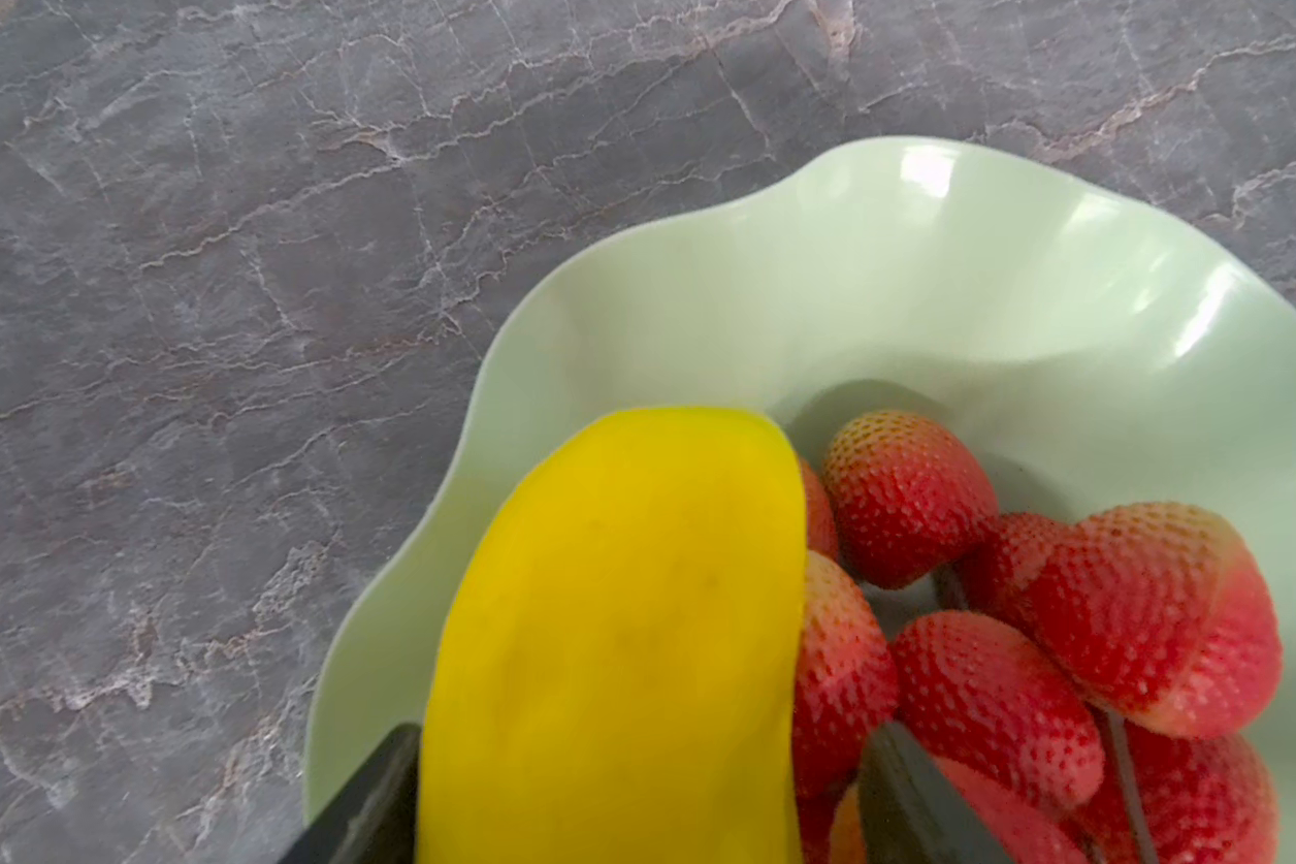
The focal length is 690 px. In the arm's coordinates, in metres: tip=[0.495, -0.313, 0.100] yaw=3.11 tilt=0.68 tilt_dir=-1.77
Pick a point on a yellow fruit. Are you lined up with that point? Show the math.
Yellow fruit: at (605, 685)
Where the gripper would land if lowered straight down: (638, 769)
Gap right in the image ≈ -0.006 m
Gap up in the image ≈ 0.013 m
Image right, in the arm's axes = (cos(yaw), sin(yaw)) = (cos(3.11), sin(3.11)) = (-1.000, 0.032)
Image up, in the arm's axes = (-sin(yaw), cos(yaw)) = (-0.032, -1.000)
Move = gap right · image right + gap up · image up = -0.006 · (-1.000, 0.032) + 0.013 · (-0.032, -1.000) = (0.006, -0.013) m
Goal = tip + move = (0.495, -0.313) + (0.006, -0.013) = (0.501, -0.326) m
Length of the move = √(0.006² + (-0.013)²) = 0.014 m
Lined up (within 0.02 m)? 0.014 < 0.02, so yes
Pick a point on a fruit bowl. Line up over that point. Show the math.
Fruit bowl: at (1034, 290)
Where the gripper would land if lowered straight down: (638, 769)
Gap right in the image ≈ 0.094 m
Gap up in the image ≈ 0.078 m
Image right, in the arm's axes = (cos(yaw), sin(yaw)) = (cos(3.11), sin(3.11)) = (-1.000, 0.032)
Image up, in the arm's axes = (-sin(yaw), cos(yaw)) = (-0.032, -1.000)
Move = gap right · image right + gap up · image up = 0.094 · (-1.000, 0.032) + 0.078 · (-0.032, -1.000) = (-0.096, -0.075) m
Goal = tip + move = (0.495, -0.313) + (-0.096, -0.075) = (0.399, -0.388) m
Length of the move = √((-0.096)² + (-0.075)²) = 0.122 m
Lined up to begin with (within 0.02 m)? 0.122 ≥ 0.02, so no
